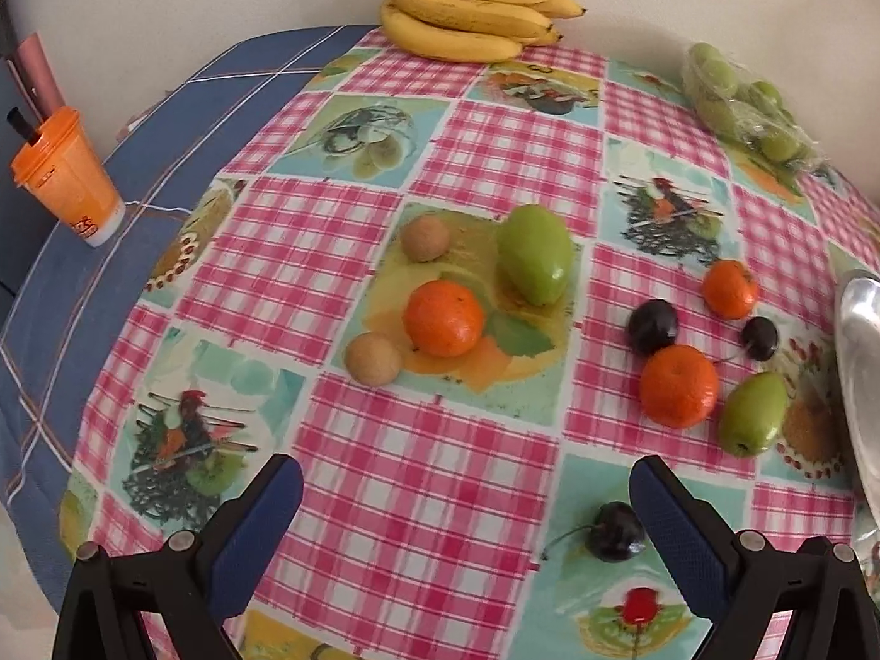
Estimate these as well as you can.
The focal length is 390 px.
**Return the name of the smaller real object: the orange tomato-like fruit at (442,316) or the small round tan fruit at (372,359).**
small round tan fruit

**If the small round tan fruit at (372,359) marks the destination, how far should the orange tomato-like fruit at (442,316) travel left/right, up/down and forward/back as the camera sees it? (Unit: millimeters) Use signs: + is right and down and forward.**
(-31, 19, -1)

